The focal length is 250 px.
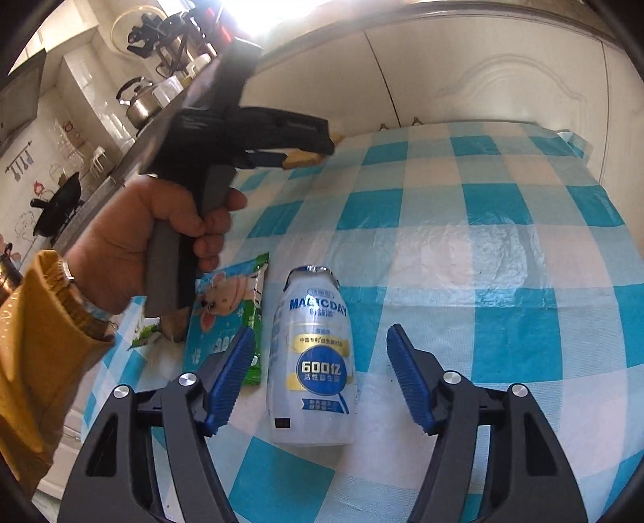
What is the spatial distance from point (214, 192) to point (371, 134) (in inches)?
10.72

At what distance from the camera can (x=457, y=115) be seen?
0.273 metres

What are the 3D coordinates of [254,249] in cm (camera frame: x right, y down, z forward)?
(-7.0, -1.8, 24.7)

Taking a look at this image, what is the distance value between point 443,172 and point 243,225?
0.771 feet

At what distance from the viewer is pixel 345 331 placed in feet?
0.386

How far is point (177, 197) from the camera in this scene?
0.129 meters

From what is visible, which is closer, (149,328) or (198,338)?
(198,338)

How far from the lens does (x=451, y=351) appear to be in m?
0.113

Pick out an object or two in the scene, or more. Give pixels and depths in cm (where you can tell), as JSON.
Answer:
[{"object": "green-and-blue snack wrapper", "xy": [226, 317], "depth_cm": 17.9}, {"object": "white plastic drink bottle", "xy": [312, 362], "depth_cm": 9.8}, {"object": "tray", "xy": [300, 159], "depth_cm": 25.5}, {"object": "kettle", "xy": [136, 105]}]

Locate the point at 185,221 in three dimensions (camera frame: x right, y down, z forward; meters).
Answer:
(-0.085, -0.028, 0.135)

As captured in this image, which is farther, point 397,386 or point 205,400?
point 397,386

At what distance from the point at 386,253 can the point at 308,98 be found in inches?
11.68

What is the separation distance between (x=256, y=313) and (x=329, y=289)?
0.229 ft

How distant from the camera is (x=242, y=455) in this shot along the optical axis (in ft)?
0.369

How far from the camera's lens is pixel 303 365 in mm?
97

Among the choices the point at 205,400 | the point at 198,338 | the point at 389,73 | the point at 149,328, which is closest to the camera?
the point at 205,400

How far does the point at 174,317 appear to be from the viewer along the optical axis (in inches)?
7.66

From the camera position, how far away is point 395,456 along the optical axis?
0.089 meters
